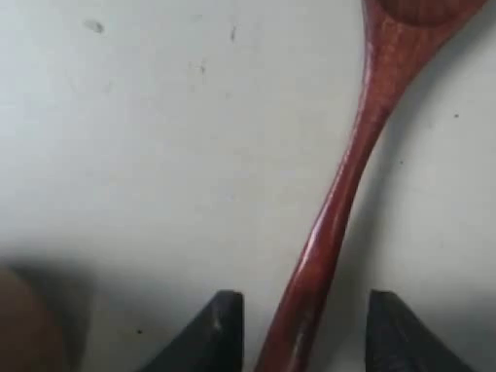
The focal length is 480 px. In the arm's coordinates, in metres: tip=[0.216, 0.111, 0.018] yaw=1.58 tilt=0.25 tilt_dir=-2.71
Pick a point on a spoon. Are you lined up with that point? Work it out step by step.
Spoon: at (411, 18)
Going straight down, the gripper lands at: (313, 298)
Error right in the picture ≈ 0.025 m
Error up in the picture ≈ 0.080 m
Picture right, in the arm's axes = (cos(yaw), sin(yaw)) = (cos(1.58), sin(1.58)) = (-0.009, 1.000)
Picture up, in the arm's axes = (-sin(yaw), cos(yaw)) = (-1.000, -0.009)
Move = error right × picture right + error up × picture up = 0.025 × (-0.009, 1.000) + 0.080 × (-1.000, -0.009) = (-0.080, 0.024) m
Target = tip + move = (0.216, 0.111) + (-0.080, 0.024) = (0.136, 0.135) m
Length of the move = √((-0.080)² + 0.024²) = 0.084 m
Lined up (within 0.02 m)? 0.084 ≥ 0.02, so no
